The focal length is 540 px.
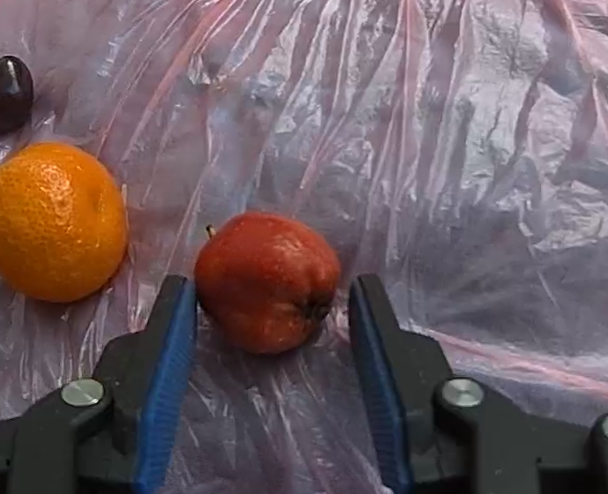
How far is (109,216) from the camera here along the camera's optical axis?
14.2 centimetres

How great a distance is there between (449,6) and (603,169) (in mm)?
85

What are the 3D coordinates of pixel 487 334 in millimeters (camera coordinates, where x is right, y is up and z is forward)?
(43, -22, 123)

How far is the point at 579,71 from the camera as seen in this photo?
5.95 inches

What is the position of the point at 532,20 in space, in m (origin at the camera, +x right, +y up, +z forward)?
(0.082, 0.076, 0.167)

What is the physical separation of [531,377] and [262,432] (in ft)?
0.20

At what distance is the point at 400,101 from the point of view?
157 mm

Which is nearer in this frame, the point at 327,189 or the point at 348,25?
the point at 327,189

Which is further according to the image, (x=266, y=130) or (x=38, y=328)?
(x=266, y=130)

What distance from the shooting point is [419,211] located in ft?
0.46

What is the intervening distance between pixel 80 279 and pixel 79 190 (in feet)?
0.08

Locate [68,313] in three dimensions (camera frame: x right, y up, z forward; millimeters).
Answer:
(-65, -21, 141)

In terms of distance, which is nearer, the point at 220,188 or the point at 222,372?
the point at 222,372

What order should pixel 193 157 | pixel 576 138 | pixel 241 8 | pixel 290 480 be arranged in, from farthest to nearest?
pixel 241 8
pixel 193 157
pixel 576 138
pixel 290 480

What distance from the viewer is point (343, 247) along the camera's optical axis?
0.14m

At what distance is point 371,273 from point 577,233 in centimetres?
5.5

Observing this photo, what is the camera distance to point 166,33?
7.39 inches

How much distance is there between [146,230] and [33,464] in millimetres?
94

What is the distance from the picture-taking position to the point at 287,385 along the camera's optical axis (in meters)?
0.13

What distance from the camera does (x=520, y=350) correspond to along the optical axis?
119mm

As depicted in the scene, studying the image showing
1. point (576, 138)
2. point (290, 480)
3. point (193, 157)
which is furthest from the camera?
point (193, 157)

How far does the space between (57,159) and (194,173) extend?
0.134 ft

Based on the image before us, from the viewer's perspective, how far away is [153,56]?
0.603 ft
